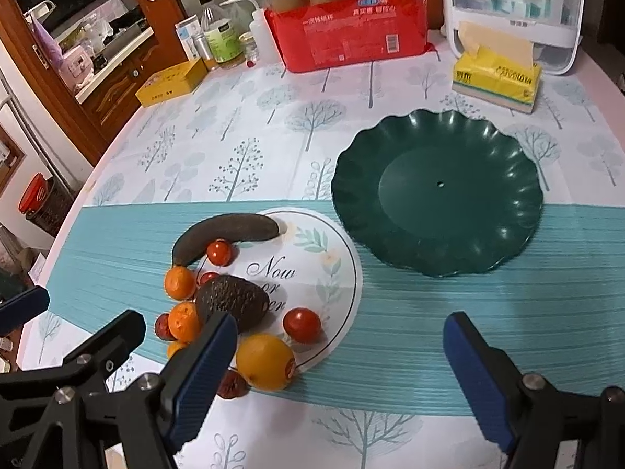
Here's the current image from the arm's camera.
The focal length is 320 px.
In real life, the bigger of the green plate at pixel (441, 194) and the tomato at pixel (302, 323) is the green plate.
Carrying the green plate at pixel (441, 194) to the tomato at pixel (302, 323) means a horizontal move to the left in the frame.
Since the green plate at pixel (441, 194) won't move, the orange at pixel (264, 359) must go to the right in the image to meet it.
